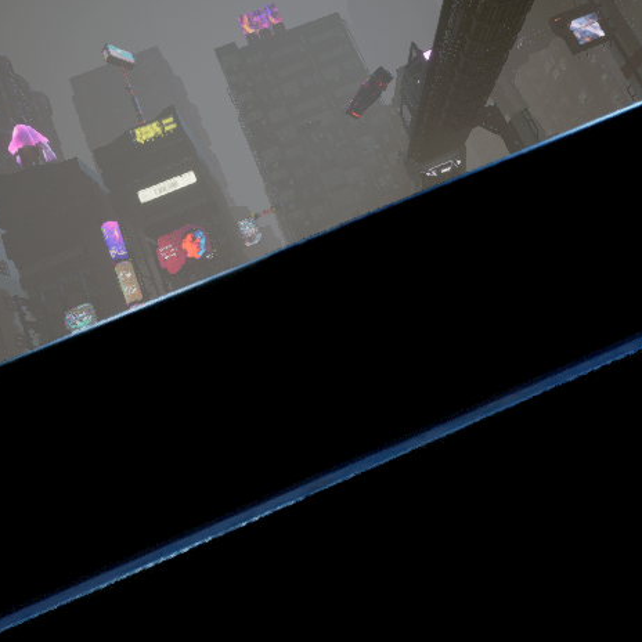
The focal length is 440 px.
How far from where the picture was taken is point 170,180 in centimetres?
5697

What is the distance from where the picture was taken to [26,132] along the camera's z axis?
6228 centimetres

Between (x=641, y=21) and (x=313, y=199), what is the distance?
4379cm

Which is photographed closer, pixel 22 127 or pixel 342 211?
pixel 342 211

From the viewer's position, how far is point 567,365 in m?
0.65

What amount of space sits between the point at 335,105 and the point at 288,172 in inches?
470

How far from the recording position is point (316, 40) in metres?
59.9

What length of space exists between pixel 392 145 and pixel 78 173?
4137 centimetres

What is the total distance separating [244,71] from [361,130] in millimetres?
17880

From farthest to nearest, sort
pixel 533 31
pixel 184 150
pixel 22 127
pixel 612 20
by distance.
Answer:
pixel 22 127 → pixel 184 150 → pixel 533 31 → pixel 612 20

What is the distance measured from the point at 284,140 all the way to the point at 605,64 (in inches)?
1758

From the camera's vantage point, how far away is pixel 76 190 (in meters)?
58.4

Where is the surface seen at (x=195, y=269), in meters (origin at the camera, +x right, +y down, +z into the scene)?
(-15.72, -6.71, 56.98)

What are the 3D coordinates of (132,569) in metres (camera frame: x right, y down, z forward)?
(-0.23, 0.31, 0.57)

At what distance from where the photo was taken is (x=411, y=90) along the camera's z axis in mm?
31672

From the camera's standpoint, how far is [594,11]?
31712 mm

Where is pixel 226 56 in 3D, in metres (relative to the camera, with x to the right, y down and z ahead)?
(-12.56, -35.63, 58.92)

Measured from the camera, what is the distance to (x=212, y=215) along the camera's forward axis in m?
57.9

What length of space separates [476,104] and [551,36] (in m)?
29.2

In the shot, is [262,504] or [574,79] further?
[574,79]

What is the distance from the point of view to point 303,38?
6012 centimetres

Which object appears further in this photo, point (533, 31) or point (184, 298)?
point (533, 31)

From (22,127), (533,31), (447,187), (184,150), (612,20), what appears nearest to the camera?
(447,187)
